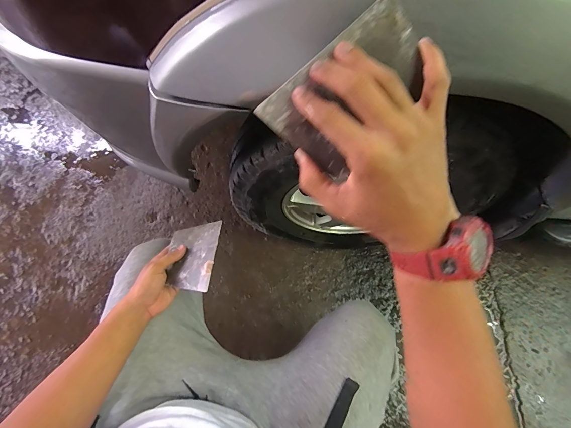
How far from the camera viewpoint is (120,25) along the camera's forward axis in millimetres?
1369

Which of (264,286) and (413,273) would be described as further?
(264,286)

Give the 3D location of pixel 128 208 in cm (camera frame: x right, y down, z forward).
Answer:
(-54.5, -2.0, 103.4)

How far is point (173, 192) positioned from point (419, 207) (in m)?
0.959

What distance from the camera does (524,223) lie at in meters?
0.690

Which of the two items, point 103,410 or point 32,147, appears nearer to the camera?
point 103,410

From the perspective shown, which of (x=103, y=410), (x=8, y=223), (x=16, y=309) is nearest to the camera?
(x=103, y=410)

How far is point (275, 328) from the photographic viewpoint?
89.6cm

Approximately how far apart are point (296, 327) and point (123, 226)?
2.169 feet

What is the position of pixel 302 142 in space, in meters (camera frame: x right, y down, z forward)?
(0.015, -0.066, 0.273)

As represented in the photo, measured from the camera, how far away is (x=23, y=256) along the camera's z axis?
96.2 centimetres

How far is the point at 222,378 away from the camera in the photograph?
53.1 centimetres

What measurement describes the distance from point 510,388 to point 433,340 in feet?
2.789

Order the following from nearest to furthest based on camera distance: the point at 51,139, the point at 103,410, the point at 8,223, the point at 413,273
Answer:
the point at 413,273
the point at 103,410
the point at 8,223
the point at 51,139

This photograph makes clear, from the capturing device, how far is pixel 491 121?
451 millimetres

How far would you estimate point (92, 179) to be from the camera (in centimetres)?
108.1

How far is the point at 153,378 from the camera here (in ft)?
1.685

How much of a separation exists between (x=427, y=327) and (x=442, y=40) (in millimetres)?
274

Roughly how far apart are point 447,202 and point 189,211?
92.8 cm

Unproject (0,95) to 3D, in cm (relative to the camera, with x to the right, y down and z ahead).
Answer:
(-117.1, -48.7, 122.5)

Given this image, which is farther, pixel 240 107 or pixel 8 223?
pixel 8 223

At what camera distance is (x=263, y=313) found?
2.955ft

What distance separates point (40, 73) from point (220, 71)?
0.888 metres
